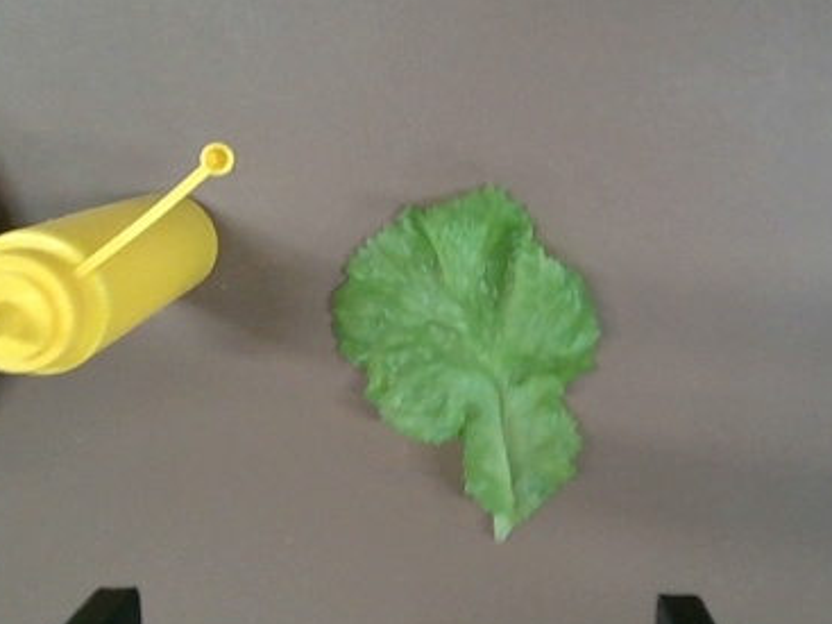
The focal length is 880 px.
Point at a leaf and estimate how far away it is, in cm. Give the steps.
Pixel: (465, 325)
Edges: (381, 229), (575, 457)
Span in pixels = √((575 − 381)² + (457 − 229)²) = 299 px
Physical span ≈ 14.4 cm
Depth = focal length × physical span / span in pixels = 880 × 14.4 / 299 = 42.4 cm
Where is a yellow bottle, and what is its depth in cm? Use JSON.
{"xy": [57, 289], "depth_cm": 26.6}
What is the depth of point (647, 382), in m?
0.429
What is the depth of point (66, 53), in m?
0.396
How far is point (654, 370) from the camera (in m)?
0.428
